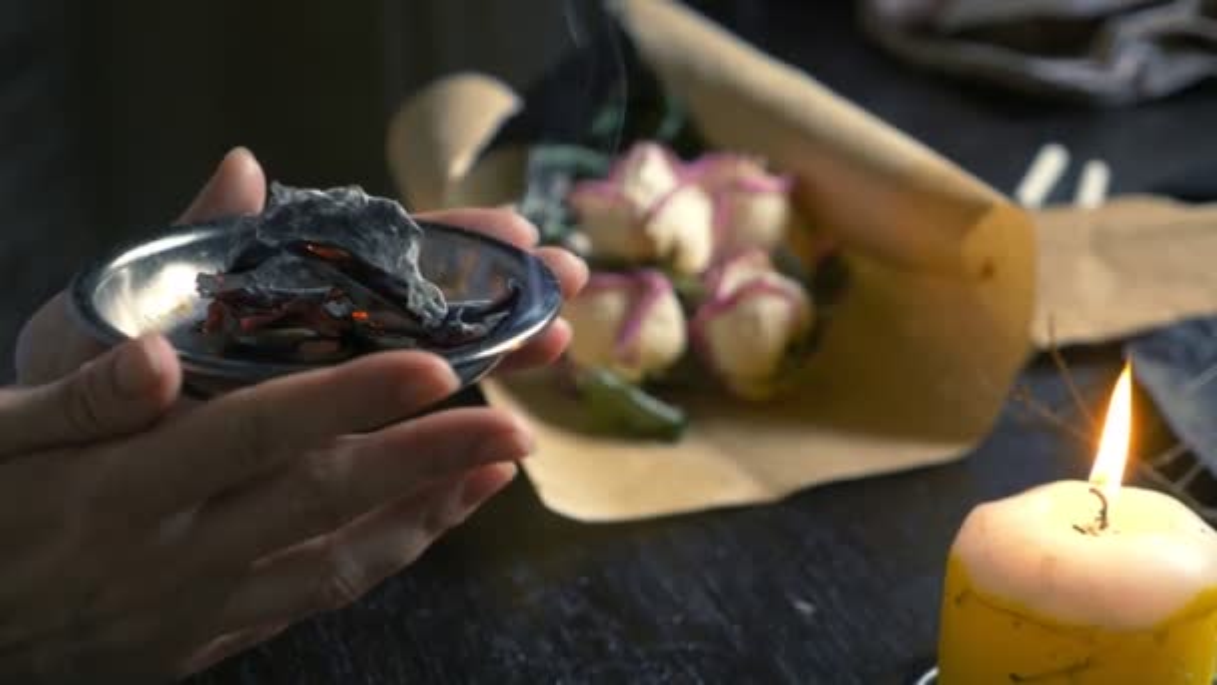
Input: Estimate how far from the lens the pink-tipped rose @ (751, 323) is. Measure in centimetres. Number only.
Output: 85.5
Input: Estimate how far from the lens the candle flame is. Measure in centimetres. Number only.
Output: 62.8
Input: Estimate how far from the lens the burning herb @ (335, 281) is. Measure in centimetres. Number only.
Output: 61.7
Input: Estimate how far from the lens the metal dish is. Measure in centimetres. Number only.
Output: 65.3
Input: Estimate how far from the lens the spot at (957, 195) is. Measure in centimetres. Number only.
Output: 87.6
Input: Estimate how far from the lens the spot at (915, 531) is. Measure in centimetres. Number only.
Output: 78.2
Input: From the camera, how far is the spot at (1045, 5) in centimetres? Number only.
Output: 117.4
